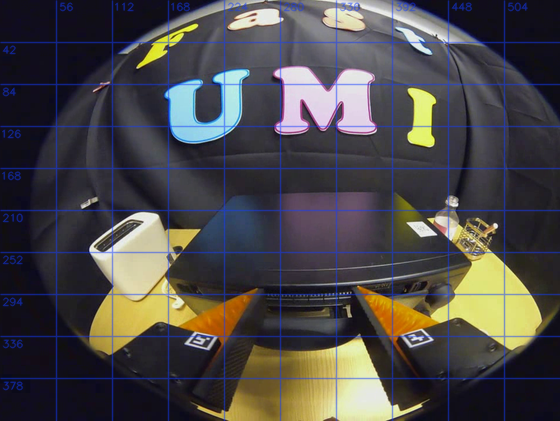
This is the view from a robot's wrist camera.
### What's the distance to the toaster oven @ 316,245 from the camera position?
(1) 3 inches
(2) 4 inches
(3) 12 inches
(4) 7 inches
4

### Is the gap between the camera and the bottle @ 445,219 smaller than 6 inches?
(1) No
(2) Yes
1

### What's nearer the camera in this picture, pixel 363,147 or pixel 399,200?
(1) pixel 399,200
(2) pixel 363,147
1

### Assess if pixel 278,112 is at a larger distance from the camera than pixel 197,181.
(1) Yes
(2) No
2

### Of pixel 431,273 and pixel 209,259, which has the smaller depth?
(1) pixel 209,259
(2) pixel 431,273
2

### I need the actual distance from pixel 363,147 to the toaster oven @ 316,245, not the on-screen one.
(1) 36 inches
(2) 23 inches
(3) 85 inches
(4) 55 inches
2

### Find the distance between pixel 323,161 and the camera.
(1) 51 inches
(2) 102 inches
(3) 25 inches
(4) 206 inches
3

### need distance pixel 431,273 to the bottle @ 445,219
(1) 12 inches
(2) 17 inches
1

